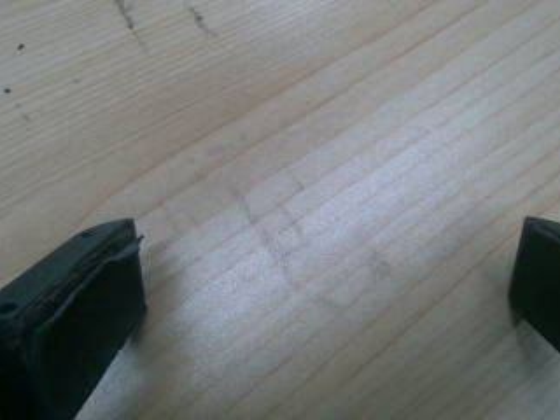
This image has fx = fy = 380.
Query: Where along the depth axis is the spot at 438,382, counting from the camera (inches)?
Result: ~3.6 in
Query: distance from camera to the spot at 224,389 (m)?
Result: ~0.091 m
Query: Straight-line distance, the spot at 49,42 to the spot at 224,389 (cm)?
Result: ~12.5 cm
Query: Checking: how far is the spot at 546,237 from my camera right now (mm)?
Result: ~71 mm
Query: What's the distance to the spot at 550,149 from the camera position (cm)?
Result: ~11.1 cm
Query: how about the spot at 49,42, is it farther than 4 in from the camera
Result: yes
